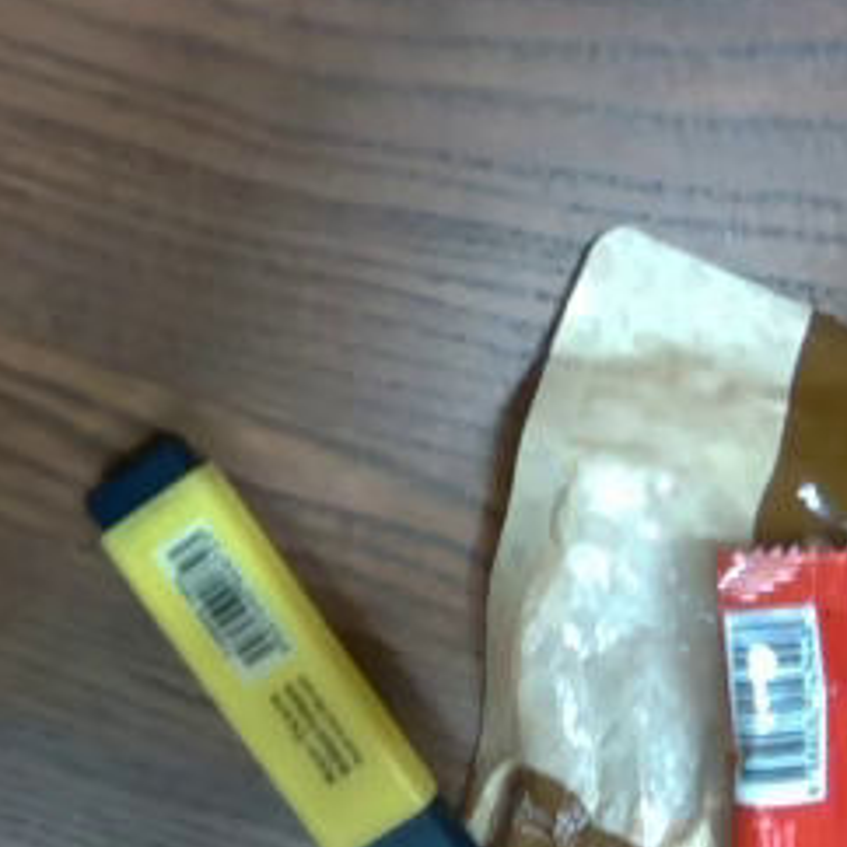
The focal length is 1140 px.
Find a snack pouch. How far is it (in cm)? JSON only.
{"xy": [740, 425], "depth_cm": 20.5}
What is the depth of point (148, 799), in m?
0.232
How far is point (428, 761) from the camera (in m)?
0.231
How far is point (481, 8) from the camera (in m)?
0.204
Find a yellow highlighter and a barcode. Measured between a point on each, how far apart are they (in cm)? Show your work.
Yellow highlighter: at (194, 554), depth ≈ 20.7 cm
Barcode: at (778, 691), depth ≈ 18.7 cm
Gap across the image ≈ 10.1 cm
Depth gap = 20.7 − 18.7 = 2.0 cm
Straight-line distance = √(gap across the image² + depth gap²) = √(10.1² + 2.0²) = 10.3 cm
